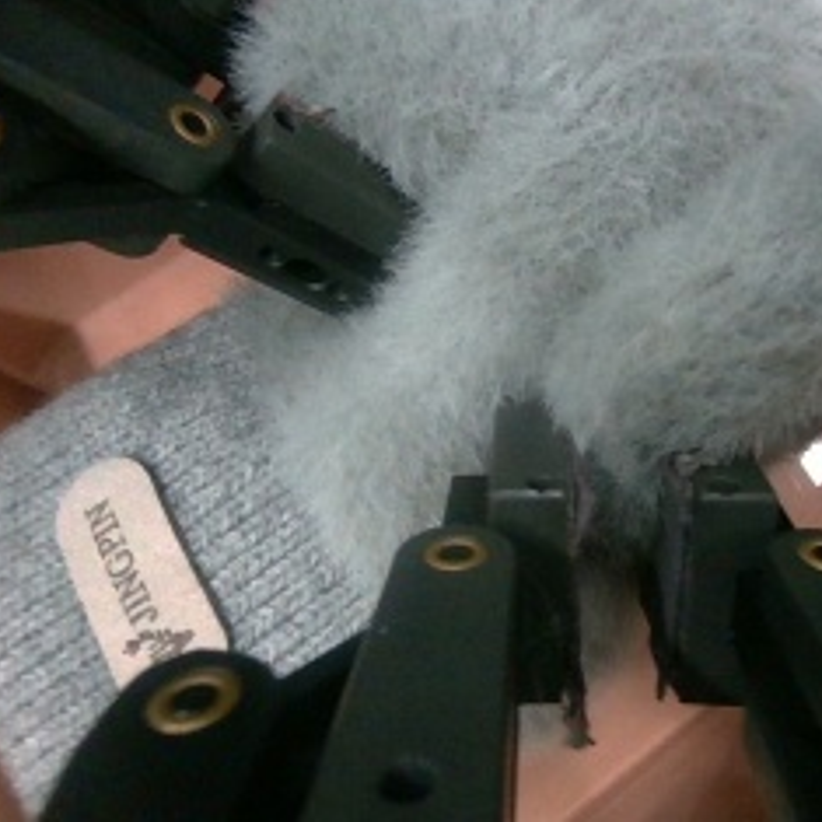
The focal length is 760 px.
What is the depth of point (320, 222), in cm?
8.6
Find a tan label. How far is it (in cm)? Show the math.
Position in the image: (145, 603)
Edge pixels: (81, 594), (179, 547)
Size in pixels = √((179 - 81)² + (594 - 547)²) = 109 px
Physical size ≈ 1.3 cm
Distance from the camera = focal length × physical size / size in pixels = 760 × 1.3 / 109 = 9.1 cm
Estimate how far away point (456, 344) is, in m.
0.09
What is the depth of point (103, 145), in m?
0.08
